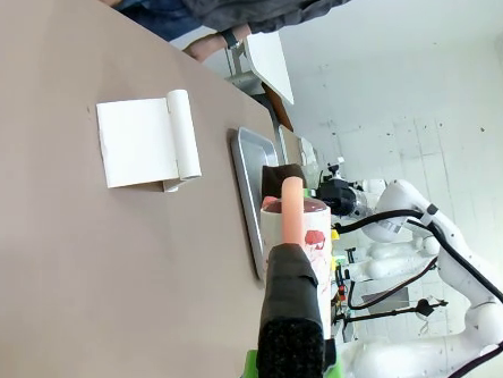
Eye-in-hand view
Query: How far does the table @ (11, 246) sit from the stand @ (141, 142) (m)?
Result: 0.209 m
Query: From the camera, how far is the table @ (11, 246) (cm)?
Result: 30.4 cm
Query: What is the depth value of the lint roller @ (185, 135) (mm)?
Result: 469 mm
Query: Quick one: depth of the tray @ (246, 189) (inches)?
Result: 33.3 in
